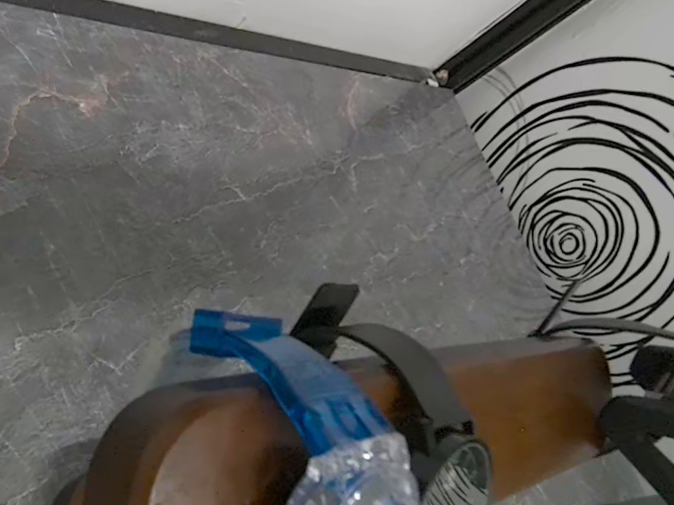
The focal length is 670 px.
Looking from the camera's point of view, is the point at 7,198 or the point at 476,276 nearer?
the point at 7,198

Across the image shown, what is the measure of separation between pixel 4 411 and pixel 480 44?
684 millimetres

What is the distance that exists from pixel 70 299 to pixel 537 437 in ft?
0.66

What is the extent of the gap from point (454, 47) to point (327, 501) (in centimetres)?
72.6

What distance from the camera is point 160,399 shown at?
0.13m

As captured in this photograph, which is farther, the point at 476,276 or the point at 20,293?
the point at 476,276

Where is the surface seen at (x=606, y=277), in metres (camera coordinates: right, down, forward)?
(0.264, 0.027, 0.788)

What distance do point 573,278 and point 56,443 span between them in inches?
25.52

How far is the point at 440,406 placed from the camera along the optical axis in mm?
186

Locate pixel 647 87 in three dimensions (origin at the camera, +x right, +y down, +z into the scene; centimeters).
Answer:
(28.7, -14.9, 75.8)

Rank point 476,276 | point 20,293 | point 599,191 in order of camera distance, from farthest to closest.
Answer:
point 599,191
point 476,276
point 20,293

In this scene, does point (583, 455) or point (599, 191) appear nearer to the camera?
point (583, 455)

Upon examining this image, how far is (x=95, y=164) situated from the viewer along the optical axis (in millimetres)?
347

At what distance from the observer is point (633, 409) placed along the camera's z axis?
0.29 metres

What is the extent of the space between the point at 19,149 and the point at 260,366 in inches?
8.86

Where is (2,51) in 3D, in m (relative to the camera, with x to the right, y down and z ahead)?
(-0.177, -0.101, 0.327)

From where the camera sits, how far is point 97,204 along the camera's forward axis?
0.34m

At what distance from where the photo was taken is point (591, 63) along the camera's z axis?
0.78 m

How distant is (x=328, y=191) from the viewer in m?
0.52

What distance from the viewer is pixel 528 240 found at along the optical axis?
826 mm

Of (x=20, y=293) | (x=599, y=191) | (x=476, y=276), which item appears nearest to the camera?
(x=20, y=293)

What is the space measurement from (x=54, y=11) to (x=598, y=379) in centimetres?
32.8

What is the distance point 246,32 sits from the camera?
1.797 feet
